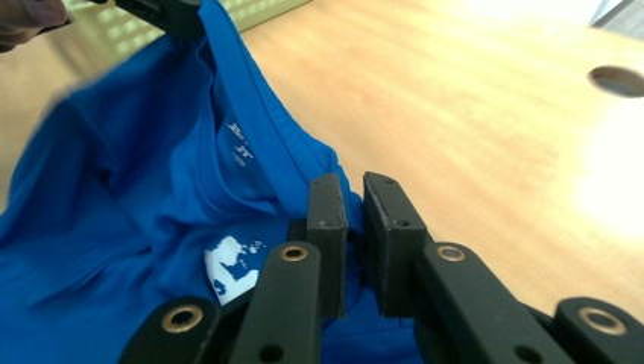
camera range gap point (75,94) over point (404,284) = 124 mm
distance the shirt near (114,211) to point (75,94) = 84 mm
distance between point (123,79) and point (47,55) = 302 mm
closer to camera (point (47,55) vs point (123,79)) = point (123,79)
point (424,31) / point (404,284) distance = 377 mm
